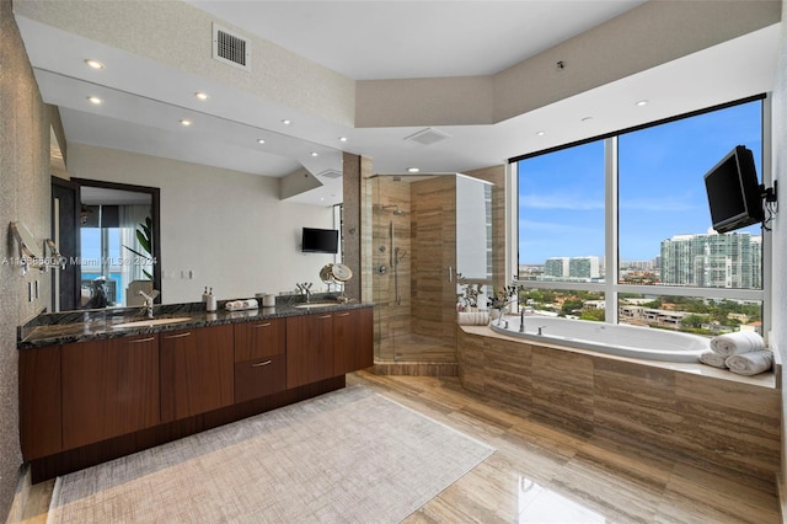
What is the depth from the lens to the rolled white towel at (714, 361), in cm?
216.2
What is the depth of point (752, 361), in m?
2.03
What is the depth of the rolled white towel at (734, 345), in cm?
215.2
